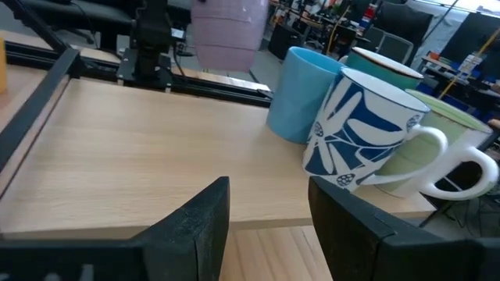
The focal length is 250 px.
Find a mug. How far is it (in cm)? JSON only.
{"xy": [466, 131], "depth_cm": 22.6}
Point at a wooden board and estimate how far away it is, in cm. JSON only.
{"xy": [136, 145], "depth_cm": 22.6}
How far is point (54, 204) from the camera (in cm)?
15.6
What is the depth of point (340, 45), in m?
3.63
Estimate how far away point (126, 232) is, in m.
0.16
